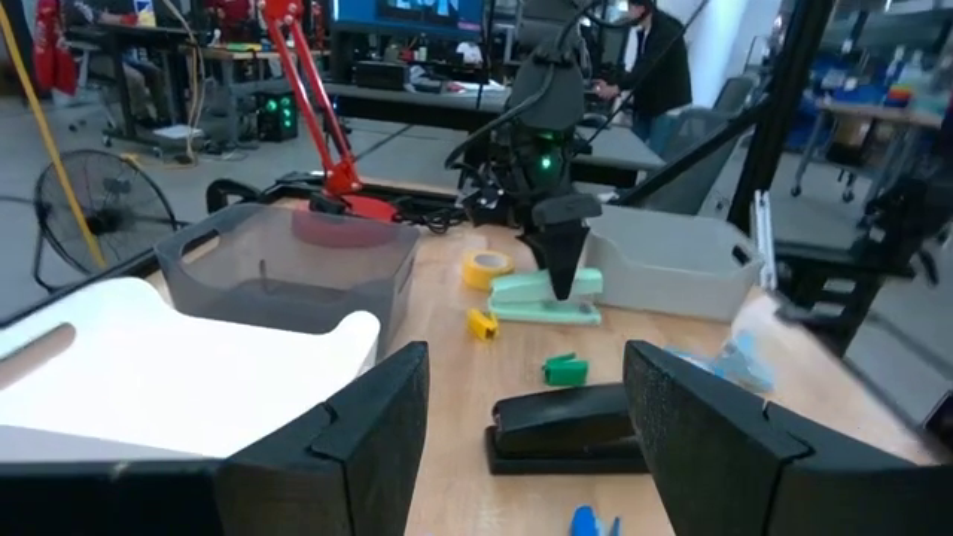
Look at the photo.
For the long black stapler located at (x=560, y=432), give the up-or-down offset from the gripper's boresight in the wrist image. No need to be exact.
144 mm down.
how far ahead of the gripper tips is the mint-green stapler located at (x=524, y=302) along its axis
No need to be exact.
Approx. 363 mm.
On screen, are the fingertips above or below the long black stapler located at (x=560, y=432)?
Above.
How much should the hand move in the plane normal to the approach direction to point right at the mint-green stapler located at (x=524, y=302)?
34 mm right, 145 mm down.
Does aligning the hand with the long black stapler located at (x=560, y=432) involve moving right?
Yes.
